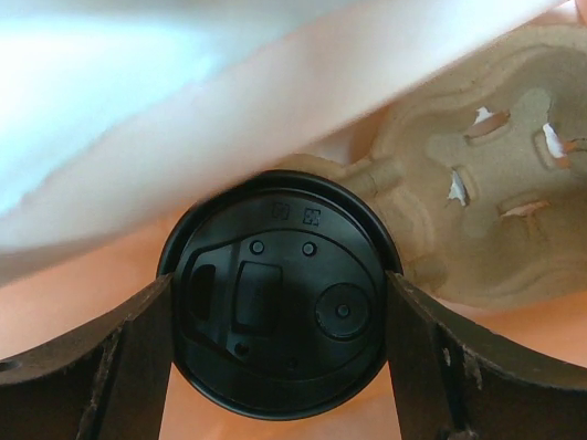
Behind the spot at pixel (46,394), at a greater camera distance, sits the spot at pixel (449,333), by 3cm.
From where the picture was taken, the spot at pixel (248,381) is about 14cm away.
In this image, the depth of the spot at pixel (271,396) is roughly 14cm.
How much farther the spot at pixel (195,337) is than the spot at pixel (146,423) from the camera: 3cm.
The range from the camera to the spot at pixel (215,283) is 14cm.
